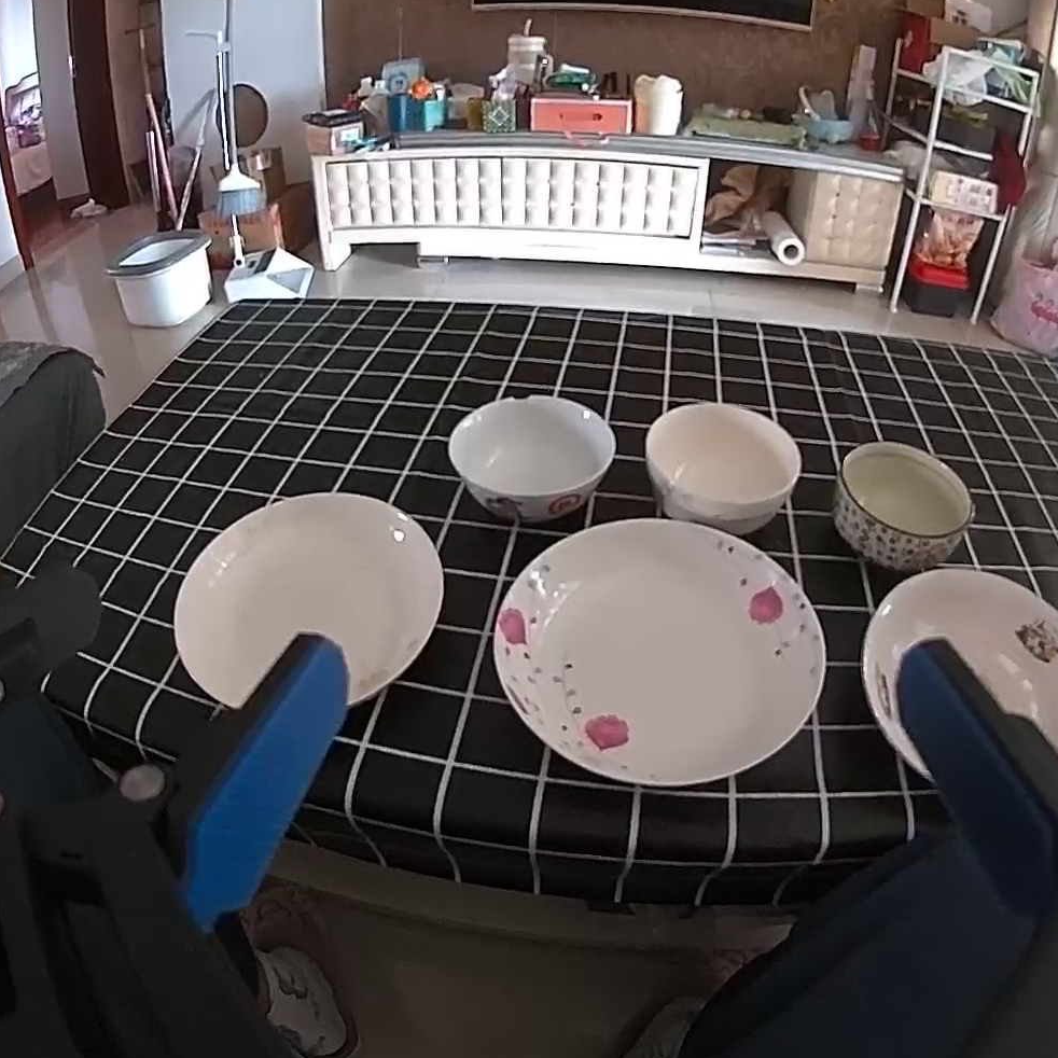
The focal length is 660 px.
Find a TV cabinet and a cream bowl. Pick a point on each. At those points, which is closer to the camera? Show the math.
TV cabinet: at (609, 205), depth ≈ 167.6 cm
Cream bowl: at (722, 467), depth ≈ 46.7 cm
Compare the depths: 46.7 < 167.6
Closer: cream bowl
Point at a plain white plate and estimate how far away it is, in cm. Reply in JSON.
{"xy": [309, 598], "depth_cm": 37.1}
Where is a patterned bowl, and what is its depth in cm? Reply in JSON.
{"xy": [902, 504], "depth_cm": 42.9}
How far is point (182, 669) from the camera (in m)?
0.32
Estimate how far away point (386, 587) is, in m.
0.38
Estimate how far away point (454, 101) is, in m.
1.57
